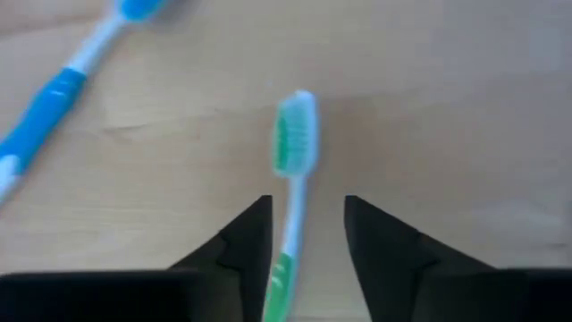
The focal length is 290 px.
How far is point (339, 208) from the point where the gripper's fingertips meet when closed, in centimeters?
1.5

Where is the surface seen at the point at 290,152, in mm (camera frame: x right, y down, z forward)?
(2, -2, 115)

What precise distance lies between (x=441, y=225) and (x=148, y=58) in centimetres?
13.8

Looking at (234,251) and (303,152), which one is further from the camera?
(303,152)

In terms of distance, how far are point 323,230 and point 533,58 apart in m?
0.098

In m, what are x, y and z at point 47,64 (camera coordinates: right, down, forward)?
(-0.108, -0.043, 0.130)

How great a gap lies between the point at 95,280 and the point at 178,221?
0.102 meters

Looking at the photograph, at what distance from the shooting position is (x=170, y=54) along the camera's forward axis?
0.120 metres

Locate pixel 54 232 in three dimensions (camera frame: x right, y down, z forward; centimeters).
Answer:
(-11.5, 3.7, 14.4)

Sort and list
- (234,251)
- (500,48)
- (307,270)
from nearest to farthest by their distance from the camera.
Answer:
(234,251), (500,48), (307,270)

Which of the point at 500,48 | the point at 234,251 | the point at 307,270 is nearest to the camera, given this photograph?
the point at 234,251

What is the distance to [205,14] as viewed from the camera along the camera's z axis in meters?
0.116

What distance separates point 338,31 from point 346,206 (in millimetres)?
65

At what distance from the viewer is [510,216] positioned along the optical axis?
0.355ft

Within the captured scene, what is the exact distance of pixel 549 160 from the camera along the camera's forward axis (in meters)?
0.103

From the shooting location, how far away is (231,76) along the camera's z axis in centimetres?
11.8

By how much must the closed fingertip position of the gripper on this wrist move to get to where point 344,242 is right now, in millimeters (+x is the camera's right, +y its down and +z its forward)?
(14, 16, 11)

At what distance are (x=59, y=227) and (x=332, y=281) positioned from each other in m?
0.135

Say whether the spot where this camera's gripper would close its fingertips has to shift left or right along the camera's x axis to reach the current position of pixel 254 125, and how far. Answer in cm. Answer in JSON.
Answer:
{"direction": "left", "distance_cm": 2.3}

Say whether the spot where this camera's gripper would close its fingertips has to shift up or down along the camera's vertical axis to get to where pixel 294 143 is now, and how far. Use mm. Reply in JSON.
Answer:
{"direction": "up", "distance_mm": 24}

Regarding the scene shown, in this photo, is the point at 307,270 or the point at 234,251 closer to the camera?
the point at 234,251

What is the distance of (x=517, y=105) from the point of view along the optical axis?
4.03 inches

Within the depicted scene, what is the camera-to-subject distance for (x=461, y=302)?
47 millimetres

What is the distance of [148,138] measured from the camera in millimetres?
128

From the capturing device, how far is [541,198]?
0.106 meters

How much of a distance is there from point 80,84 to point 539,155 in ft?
0.607
